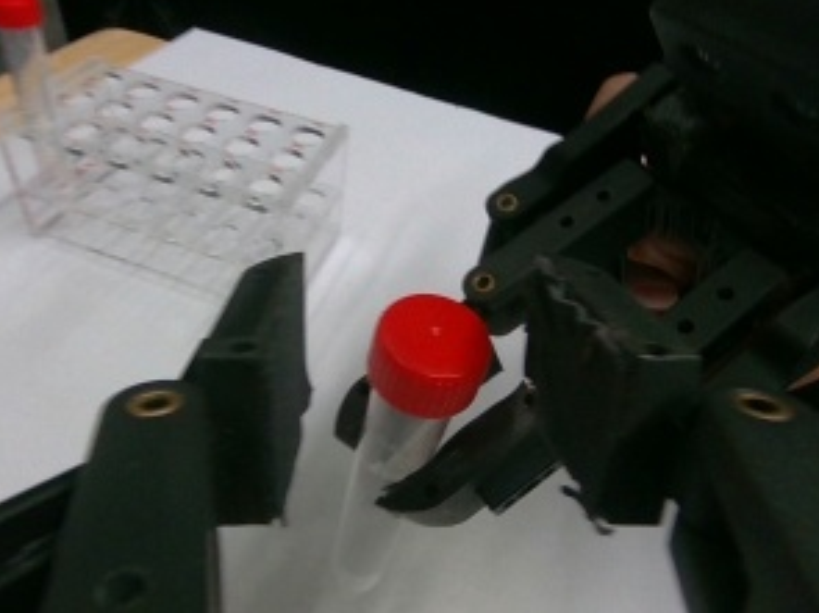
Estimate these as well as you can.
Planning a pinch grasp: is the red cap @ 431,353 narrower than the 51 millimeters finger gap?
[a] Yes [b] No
a
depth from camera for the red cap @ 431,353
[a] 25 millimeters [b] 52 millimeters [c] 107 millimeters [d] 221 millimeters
c
